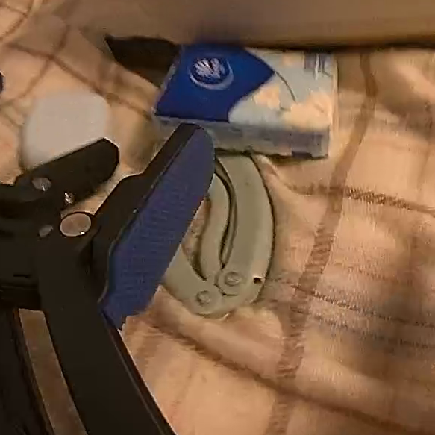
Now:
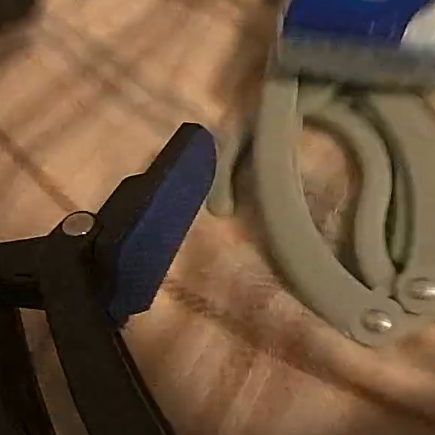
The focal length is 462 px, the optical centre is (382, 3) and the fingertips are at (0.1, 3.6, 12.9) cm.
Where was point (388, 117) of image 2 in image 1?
[228, 172]
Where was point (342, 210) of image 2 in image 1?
[198, 233]
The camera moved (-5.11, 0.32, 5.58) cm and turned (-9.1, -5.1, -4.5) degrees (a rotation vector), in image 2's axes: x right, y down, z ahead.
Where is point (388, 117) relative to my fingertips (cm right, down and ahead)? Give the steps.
Same point in image 1: (228, 172)
Lens distortion: too large to triangulate
Estimated depth ≈ 12.5 cm
Right of the camera = (x − centre x) × depth / focal length = (388 − 382) × 12.5 / 462 = 0.2 cm
Down from the camera = (y − centre y) × depth / focal length = (117 − 3) × 12.5 / 462 = 3.1 cm
Offset = (right, down, depth) − fingertips = (0.2, 3.1, 12.5) − (0.1, 3.6, 12.9) = (0.1, -0.5, -0.4) cm
Between the fingers? yes
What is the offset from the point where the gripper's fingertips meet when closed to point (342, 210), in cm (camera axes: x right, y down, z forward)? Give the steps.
Same point in image 1: (198, 233)
Lens distortion: too large to triangulate
Estimated depth ≈ 11.2 cm
Right of the camera ≈ -1.1 cm
Down from the camera ≈ 5.4 cm
Offset = (right, down, depth) − fingertips = (-1.1, 5.4, 11.2) − (0.1, 3.6, 12.9) = (-1.2, 1.8, -1.7) cm
Between the fingers? maybe
